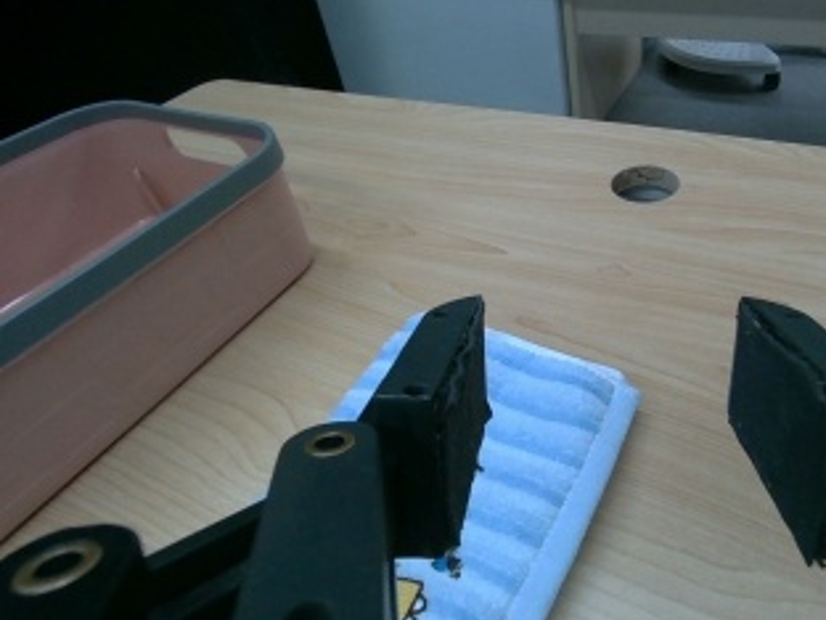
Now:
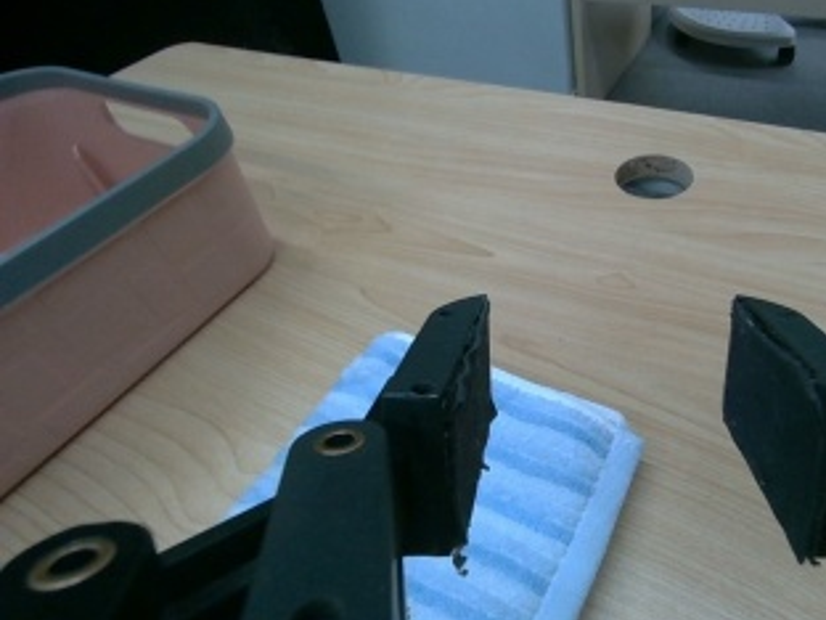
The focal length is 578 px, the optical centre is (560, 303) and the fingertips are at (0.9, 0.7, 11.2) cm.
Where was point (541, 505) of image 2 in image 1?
[554, 439]
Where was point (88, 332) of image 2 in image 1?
[169, 316]
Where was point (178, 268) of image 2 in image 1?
[239, 265]
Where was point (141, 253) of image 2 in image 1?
[211, 250]
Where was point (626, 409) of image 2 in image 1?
[624, 370]
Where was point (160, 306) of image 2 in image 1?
[222, 298]
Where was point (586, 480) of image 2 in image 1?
[593, 421]
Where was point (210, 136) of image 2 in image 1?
[265, 155]
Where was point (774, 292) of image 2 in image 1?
[750, 276]
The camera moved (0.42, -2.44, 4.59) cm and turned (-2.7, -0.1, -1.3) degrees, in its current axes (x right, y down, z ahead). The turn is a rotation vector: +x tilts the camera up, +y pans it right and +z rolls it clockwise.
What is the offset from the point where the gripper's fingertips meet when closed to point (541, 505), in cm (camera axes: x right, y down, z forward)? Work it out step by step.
In image 1: (554, 439)
Lens distortion: small
Corrected for the turn = (554, 439) rotated by (2.7, 0.1, 1.3) degrees = (552, 410)
Parallax in y = 410 − 505 = -95 px
Pixels from centre = 410 − 303 = 107 px
Depth = (focal length × move down − pixels from centre × move ahead) ÷ parallax = (578 × (-2.44) − 107 × 4.59) ÷ (-95) = (-1410.32 − 491.13) ÷ (-95) = -1901.45 ÷ (-95) = 20.0 cm
Right of the camera = (x − centre x) × depth ÷ focal length = (541 − 560) × 20.0 ÷ 578 = -0.7 cm
Down from the camera = (y − centre y) × depth ÷ focal length = (505 − 303) × 20.0 ÷ 578 = 7.0 cm
From the fingertips = (right, down, depth) − fingertips = (-0.7, 7.0, 20.0) − (0.9, 0.7, 11.2) = (-1.6, 6.3, 8.8) cm
Between the fingers? no
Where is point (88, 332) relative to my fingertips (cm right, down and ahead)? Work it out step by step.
In image 1: (169, 316)
Lens distortion: small
Corrected for the turn = (169, 316) rotated by (2.7, 0.1, 1.3) degrees = (170, 280)
Parallax in x = 170 − 88 = 82 px
Pixels from centre = 170 − 560 = -390 px
Depth = (focal length × move right − pixels from centre × move ahead) ÷ parallax = (578 × 0.42 − (-390) × 4.59) ÷ 82 = (242.76 − (-1790.1)) ÷ 82 = 2032.86 ÷ 82 = 24.8 cm
Right of the camera ≈ -20.5 cm
Down from the camera ≈ 1.2 cm
From the fingertips = (right, down, depth) − fingertips = (-20.5, 1.2, 24.8) − (0.9, 0.7, 11.2) = (-21.4, 0.5, 13.6) cm
Between the fingers? no
